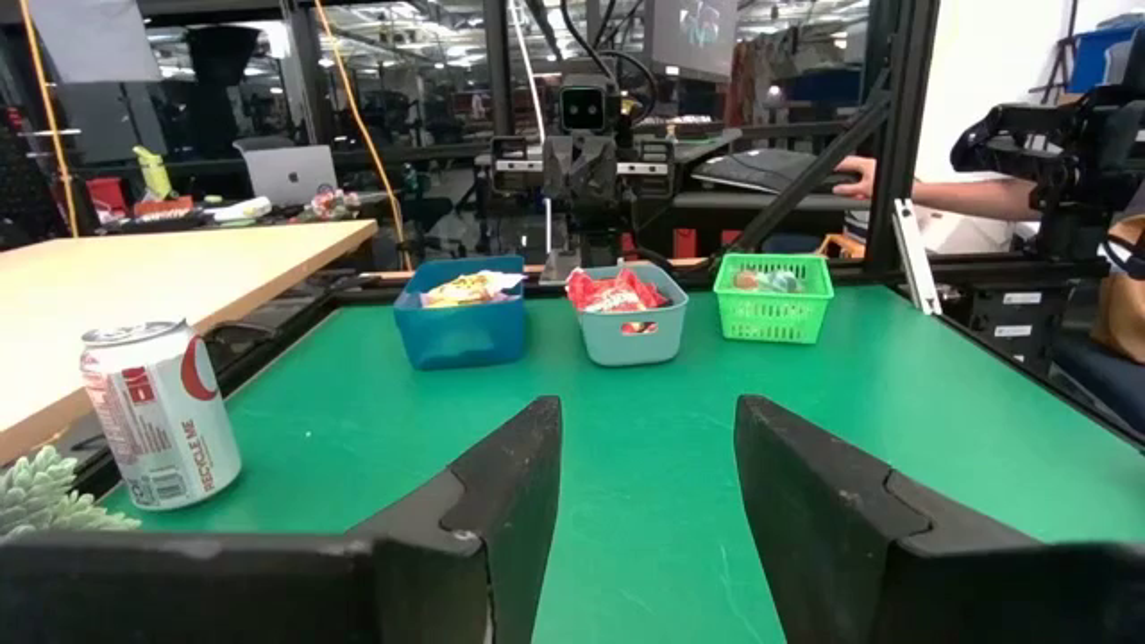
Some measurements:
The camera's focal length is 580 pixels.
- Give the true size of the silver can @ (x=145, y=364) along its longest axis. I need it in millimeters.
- My estimate is 119 mm.
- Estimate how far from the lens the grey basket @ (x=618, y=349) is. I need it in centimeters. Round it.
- It's 54 cm away.
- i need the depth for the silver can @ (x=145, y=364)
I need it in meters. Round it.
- I'd estimate 0.35 m.
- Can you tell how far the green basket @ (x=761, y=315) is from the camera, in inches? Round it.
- The green basket @ (x=761, y=315) sits about 23 in away.
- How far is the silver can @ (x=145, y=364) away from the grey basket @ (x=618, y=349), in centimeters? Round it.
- It's about 36 cm.
